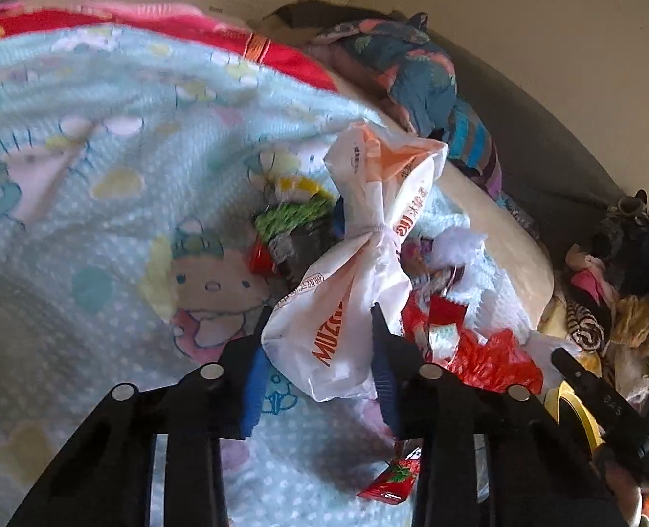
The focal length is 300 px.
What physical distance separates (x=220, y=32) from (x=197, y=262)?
63.8 centimetres

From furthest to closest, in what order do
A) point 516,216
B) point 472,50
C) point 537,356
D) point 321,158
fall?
point 472,50, point 516,216, point 321,158, point 537,356

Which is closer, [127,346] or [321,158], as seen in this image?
[127,346]

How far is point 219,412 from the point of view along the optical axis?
0.225ft

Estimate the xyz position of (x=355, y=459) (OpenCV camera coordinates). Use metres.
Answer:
(0.015, 0.095, 0.122)

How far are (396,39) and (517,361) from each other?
1.316 m

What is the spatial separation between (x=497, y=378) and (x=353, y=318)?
13.9 centimetres

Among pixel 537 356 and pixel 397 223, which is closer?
pixel 397 223

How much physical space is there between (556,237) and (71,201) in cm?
174.5

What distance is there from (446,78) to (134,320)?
3.864 feet

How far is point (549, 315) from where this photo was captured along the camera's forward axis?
2.840 feet

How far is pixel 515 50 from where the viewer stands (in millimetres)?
1326

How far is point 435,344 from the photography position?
12.5 centimetres

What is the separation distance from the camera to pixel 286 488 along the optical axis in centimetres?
9.2

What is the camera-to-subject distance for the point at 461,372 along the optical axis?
0.528 feet

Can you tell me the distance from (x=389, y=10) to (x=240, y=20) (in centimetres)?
154.5

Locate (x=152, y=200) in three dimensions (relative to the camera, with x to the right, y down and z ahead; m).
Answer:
(-0.093, -0.033, 0.140)

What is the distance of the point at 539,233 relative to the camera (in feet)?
4.152

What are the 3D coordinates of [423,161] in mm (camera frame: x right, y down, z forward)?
(51, -52, 142)

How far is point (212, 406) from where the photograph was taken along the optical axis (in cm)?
6.8

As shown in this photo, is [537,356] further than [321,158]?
No

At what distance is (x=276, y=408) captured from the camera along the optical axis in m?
0.126

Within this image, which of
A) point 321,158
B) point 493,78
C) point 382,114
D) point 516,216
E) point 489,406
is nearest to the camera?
point 489,406
